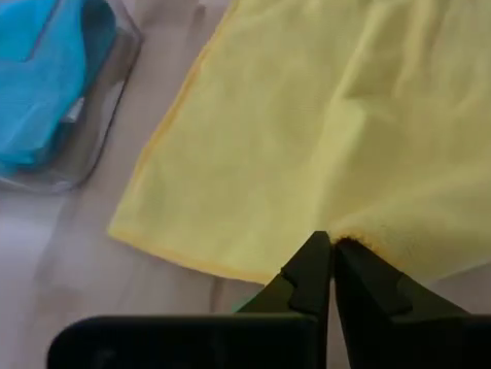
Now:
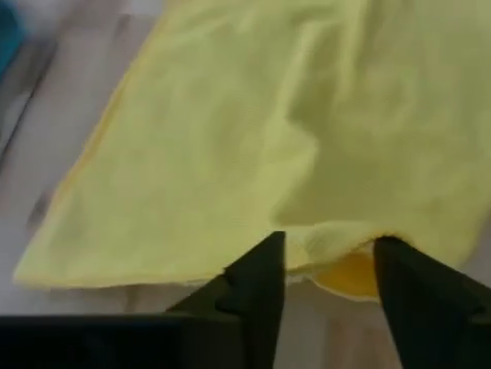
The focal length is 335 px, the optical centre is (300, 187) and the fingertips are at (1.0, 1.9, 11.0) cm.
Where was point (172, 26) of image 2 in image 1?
[243, 8]
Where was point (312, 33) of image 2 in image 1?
[379, 11]
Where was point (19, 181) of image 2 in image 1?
[118, 163]
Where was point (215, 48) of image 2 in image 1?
[283, 29]
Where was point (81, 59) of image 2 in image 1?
[164, 50]
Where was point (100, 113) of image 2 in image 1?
[178, 90]
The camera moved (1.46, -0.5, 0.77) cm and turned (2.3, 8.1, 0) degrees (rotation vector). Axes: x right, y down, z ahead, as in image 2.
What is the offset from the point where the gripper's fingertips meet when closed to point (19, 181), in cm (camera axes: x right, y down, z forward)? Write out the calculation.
In image 1: (118, 163)
Lens distortion: small
With the camera's turn undone = (118, 163) rotated by (-2.3, -8.1, 0) degrees = (52, 175)
Disparity in x = 52 - 19 = 33 px
Pixels from centre = 52 - 300 = -248 px
Depth = (focal length * move right - pixels from centre * move ahead) / disparity = (335 * 1.46 - (-248) * 0.77) / 33 = (489.1 - (-190.96)) / 33 = 680.06 / 33 = 20.6 cm
Right of the camera: about -17.6 cm
Down from the camera: about -0.4 cm
Offset = (right, down, depth) - fingertips = (-17.6, -0.4, 20.6) - (1.0, 1.9, 11.0) = (-18.6, -2.3, 9.6) cm
If I closed now, would that point be between the fingertips? no
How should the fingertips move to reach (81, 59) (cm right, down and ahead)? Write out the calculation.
In image 1: (164, 50)
Lens distortion: small
With the camera's turn undone = (164, 50) rotated by (-2.3, -8.1, 0) degrees = (108, 56)
Disparity in x = 108 - 81 = 27 px
Pixels from centre = 108 - 300 = -192 px
Depth = (focal length * move right - pixels from centre * move ahead) / disparity = (335 * 1.46 - (-192) * 0.77) / 27 = (489.1 - (-147.84)) / 27 = 636.94 / 27 = 23.6 cm
Right of the camera: about -15.6 cm
Down from the camera: about -9.2 cm
Offset = (right, down, depth) - fingertips = (-15.6, -9.2, 23.6) - (1.0, 1.9, 11.0) = (-16.6, -11.1, 12.6) cm
If I closed now, would that point be between the fingertips? no
